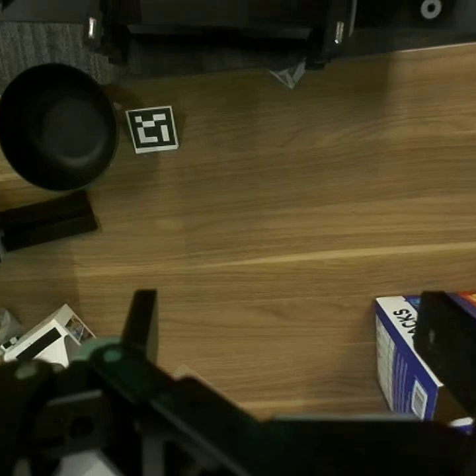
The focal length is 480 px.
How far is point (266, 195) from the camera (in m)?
0.750
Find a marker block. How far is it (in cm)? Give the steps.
Position in the image: (153, 129)
Opposite edges: (129, 132), (176, 126)
Apparent span = √((176 - 129)² + (132 - 126)²) = 47 px
Real span ≈ 7.0 cm
Depth = focal length · real span / apparent span = 480 · 7.0 / 47 = 71.5 cm
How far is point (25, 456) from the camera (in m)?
0.086
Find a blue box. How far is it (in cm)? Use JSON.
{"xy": [410, 370], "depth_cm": 65.9}
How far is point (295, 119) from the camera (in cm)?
71.5
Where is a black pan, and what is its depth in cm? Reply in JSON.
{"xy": [57, 125], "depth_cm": 73.8}
